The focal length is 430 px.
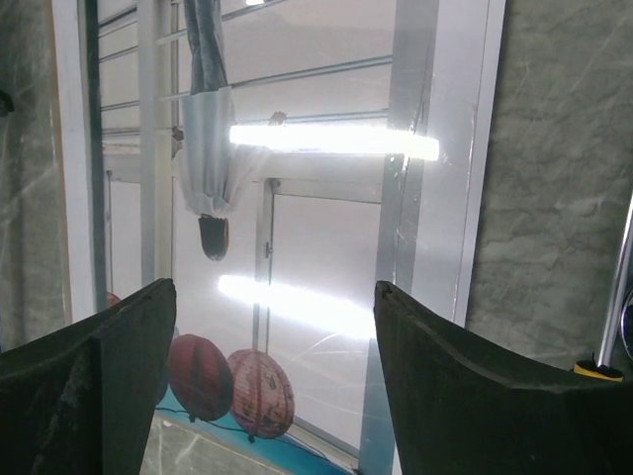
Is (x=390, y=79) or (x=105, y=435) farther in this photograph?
(x=390, y=79)

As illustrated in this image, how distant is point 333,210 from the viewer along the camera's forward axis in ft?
0.757

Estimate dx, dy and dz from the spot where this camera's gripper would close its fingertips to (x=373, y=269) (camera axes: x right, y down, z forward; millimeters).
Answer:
(44, -1, 78)

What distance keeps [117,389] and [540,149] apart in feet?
0.607

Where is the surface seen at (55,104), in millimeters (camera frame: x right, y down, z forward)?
(-204, -104, 320)

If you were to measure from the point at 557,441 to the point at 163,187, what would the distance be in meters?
0.267

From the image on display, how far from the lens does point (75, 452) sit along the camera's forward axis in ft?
0.254

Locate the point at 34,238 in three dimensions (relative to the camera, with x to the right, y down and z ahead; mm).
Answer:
(-249, 1, 361)

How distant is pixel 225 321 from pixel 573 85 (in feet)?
0.729

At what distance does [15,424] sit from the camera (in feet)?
0.196

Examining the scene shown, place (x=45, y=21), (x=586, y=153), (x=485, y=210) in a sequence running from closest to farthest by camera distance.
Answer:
(x=586, y=153) < (x=485, y=210) < (x=45, y=21)

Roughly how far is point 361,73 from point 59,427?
0.634 ft

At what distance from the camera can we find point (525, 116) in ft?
0.624

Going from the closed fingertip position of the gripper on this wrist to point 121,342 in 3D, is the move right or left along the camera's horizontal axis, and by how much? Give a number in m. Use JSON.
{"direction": "left", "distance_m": 0.031}

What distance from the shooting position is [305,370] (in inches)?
10.00

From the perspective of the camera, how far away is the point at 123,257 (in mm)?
308

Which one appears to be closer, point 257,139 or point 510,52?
point 510,52

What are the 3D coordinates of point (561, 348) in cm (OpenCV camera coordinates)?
(11.0, 5.0, 19.9)

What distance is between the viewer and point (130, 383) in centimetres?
10.4

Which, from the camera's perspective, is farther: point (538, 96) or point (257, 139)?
point (257, 139)

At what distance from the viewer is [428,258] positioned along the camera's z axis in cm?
21.4

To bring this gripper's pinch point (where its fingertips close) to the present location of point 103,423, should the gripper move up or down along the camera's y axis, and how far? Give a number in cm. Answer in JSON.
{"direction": "down", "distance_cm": 2.2}

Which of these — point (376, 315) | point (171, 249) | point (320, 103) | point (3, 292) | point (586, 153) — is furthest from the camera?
point (3, 292)

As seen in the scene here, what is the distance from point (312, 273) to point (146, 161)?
13.9cm

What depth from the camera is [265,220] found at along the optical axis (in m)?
0.250

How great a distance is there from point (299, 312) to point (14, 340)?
0.331 metres

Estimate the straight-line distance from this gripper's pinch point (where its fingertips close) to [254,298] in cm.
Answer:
11.7
